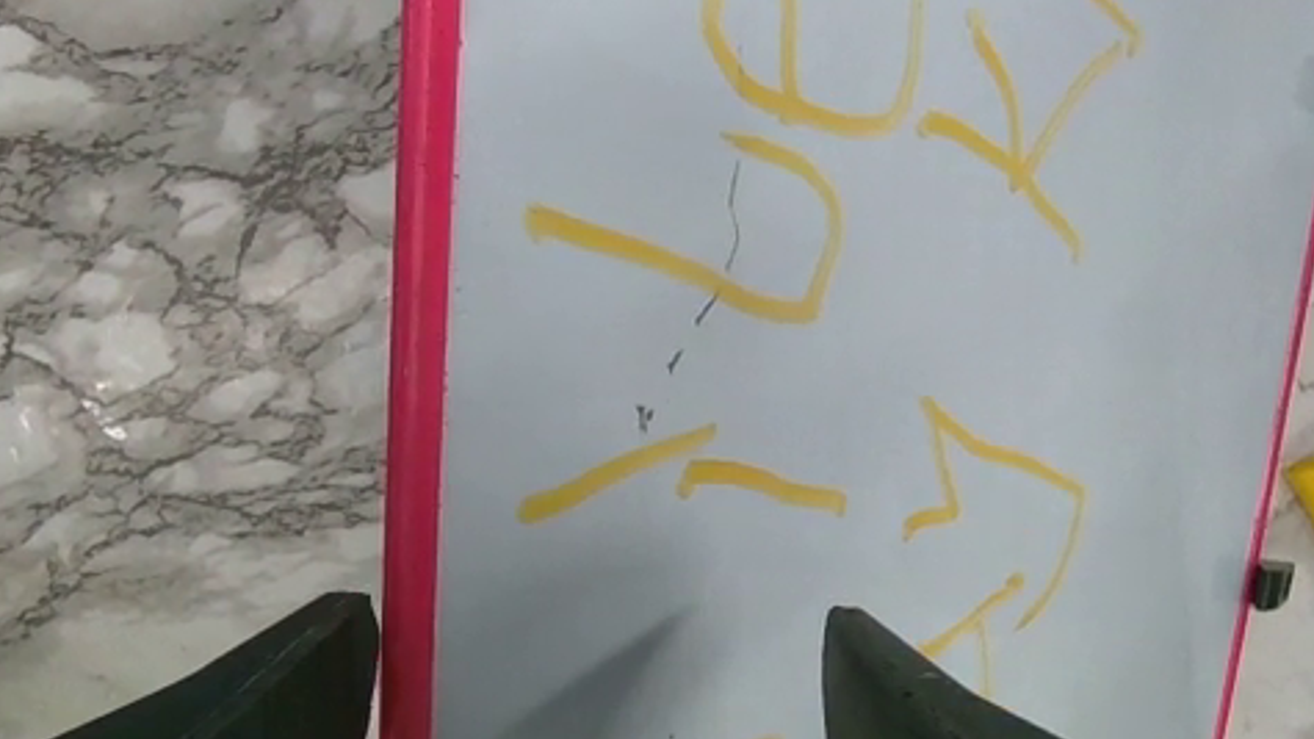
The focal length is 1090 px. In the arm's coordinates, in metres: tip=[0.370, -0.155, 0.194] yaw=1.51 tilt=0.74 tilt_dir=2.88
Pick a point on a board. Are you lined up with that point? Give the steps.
Board: pixel (861, 172)
Going straight down, the gripper lands at: (578, 617)
Offset right in the image ≈ 0.051 m
Offset up in the image ≈ 0.066 m
Image right, in the arm's axes = (cos(yaw), sin(yaw)) = (cos(1.51), sin(1.51)) = (0.061, 0.998)
Image up, in the arm's axes = (-sin(yaw), cos(yaw)) = (-0.998, 0.061)
Move = offset right · image right + offset up · image up = 0.051 · (0.061, 0.998) + 0.066 · (-0.998, 0.061) = (-0.063, 0.055) m
Target = tip + move = (0.370, -0.155) + (-0.063, 0.055) = (0.307, -0.100) m
Length of the move = √((-0.063)² + 0.055²) = 0.084 m
Lined up (within 0.02 m)? 0.084 ≥ 0.02, so no
